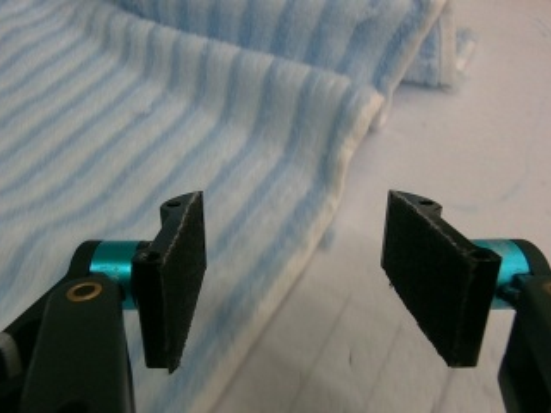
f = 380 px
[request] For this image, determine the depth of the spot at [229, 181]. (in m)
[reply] About 0.166 m.
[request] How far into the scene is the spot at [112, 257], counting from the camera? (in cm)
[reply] About 7.8 cm.
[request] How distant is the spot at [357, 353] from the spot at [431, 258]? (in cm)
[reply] About 6.4 cm.
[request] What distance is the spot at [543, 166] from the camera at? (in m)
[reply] About 0.178 m.
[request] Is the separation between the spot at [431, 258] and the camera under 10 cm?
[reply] Yes.
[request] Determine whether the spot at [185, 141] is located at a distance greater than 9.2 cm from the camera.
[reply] Yes.
